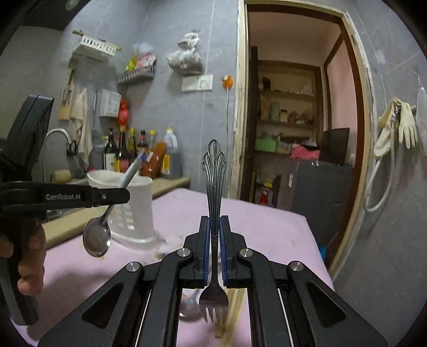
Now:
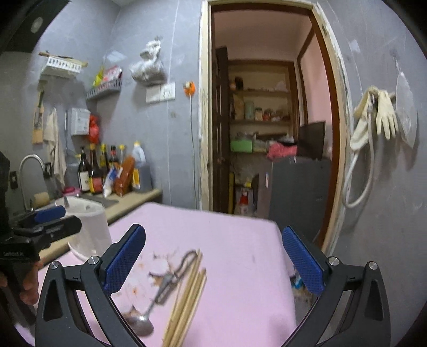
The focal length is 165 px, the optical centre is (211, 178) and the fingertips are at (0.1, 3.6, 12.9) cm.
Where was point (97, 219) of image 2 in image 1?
[144, 190]
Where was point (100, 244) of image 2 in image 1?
[141, 220]
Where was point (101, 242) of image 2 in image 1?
[143, 218]
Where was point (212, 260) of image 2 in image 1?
[255, 244]
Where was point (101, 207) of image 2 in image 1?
[149, 179]
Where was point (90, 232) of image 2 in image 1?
[131, 205]
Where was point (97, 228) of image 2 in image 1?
[141, 202]
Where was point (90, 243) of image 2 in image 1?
[128, 218]
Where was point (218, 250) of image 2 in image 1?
[259, 236]
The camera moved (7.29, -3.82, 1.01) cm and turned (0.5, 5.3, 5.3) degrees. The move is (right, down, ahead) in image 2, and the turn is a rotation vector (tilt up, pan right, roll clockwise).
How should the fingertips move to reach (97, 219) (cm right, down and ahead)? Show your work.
Same point in image 1: (144, 190)
Lens distortion: too large to triangulate
Depth ≈ 23.3 cm
Right of the camera ≈ -20.3 cm
Down from the camera ≈ 7.3 cm
Offset = (right, down, depth) − fingertips = (-20.3, 7.3, 23.3) − (0.1, 3.6, 12.9) = (-20.4, 3.7, 10.4) cm
If I closed now, would that point be between the fingertips? no
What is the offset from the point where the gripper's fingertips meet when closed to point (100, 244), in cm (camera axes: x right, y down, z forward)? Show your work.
Same point in image 1: (141, 220)
Lens distortion: too large to triangulate
Depth ≈ 23.8 cm
Right of the camera ≈ -20.9 cm
Down from the camera ≈ 12.5 cm
Offset = (right, down, depth) − fingertips = (-20.9, 12.5, 23.8) − (0.1, 3.6, 12.9) = (-21.0, 8.9, 10.9) cm
If I closed now, would that point be between the fingertips? no
